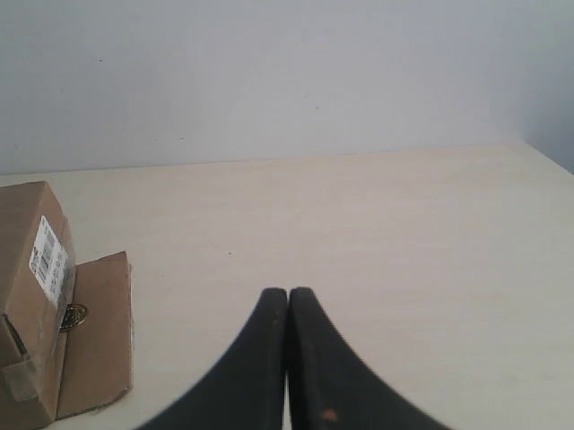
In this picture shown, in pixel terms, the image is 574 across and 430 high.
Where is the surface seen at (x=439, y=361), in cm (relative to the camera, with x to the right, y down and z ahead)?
(12.1, 12.8, 35.1)

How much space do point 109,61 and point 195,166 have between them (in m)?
0.185

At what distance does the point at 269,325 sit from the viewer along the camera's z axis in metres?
0.094

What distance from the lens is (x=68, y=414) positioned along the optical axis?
319mm

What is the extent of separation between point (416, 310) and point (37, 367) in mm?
300

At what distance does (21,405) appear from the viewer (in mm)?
297

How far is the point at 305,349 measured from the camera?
0.279 ft

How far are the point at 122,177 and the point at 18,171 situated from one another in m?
0.156

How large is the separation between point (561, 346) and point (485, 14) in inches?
17.50

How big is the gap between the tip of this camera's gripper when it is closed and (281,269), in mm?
338

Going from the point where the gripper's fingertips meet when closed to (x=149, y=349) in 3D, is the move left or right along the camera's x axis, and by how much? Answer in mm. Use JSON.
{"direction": "left", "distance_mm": 115}

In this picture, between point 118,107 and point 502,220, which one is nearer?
point 502,220

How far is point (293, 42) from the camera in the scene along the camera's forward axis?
0.598m

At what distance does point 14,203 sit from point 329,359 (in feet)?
1.215

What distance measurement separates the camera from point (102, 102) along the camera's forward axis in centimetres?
61.9

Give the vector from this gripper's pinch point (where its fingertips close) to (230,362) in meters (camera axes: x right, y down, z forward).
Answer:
(-0.012, -0.004, -0.041)

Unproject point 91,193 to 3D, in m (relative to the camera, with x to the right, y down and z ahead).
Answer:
(-0.268, -0.008, 0.614)

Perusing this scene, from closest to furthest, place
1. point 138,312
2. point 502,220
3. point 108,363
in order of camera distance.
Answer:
point 108,363 < point 138,312 < point 502,220

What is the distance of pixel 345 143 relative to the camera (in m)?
0.688

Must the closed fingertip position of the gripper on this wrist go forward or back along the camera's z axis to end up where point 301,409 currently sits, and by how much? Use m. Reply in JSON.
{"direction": "back", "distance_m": 0.043}

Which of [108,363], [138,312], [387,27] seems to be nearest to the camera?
[108,363]

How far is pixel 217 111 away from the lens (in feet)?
2.104

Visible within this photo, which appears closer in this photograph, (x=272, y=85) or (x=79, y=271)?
(x=79, y=271)

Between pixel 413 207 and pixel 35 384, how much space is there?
0.429 m

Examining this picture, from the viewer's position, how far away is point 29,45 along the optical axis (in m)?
0.570

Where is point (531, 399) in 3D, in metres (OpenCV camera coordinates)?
(0.176, 0.144, 0.320)

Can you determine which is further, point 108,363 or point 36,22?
point 36,22
